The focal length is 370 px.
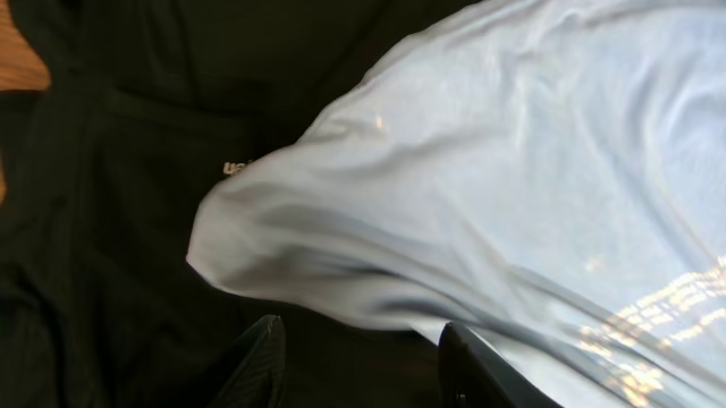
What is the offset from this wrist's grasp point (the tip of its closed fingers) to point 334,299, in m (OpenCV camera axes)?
(-0.018, 0.024, 0.129)

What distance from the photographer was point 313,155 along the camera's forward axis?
216 mm

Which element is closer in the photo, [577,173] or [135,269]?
[577,173]

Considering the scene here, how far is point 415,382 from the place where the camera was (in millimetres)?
226

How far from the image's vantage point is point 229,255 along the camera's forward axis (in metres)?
0.23

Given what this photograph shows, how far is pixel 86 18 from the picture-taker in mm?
224

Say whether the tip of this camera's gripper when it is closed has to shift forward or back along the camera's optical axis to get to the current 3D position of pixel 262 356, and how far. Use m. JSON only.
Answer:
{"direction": "back", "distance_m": 0.019}

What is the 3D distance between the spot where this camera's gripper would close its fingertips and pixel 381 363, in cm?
14.9

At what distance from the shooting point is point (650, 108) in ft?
0.67

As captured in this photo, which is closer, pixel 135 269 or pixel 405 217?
pixel 405 217

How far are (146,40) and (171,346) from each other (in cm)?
19.7

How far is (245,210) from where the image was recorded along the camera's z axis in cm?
22.2

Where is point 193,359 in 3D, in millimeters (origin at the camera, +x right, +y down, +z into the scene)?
(-111, 101, 238)

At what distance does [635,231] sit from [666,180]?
0.106ft

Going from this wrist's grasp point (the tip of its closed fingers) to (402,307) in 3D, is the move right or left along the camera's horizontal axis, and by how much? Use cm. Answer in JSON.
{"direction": "right", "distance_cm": 2.3}

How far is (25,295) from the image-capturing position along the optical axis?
251 mm

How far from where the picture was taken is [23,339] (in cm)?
25.5

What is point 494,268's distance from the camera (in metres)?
0.21

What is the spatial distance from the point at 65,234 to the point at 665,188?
0.37 m

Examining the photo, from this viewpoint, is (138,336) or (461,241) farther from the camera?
(138,336)

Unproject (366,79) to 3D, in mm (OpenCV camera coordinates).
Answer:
(1, -76, 222)

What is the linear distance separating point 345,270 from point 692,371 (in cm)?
20.3

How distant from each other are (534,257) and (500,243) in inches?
0.84

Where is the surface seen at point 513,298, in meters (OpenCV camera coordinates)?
(0.085, 0.054, 0.211)

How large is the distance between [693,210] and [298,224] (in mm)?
225
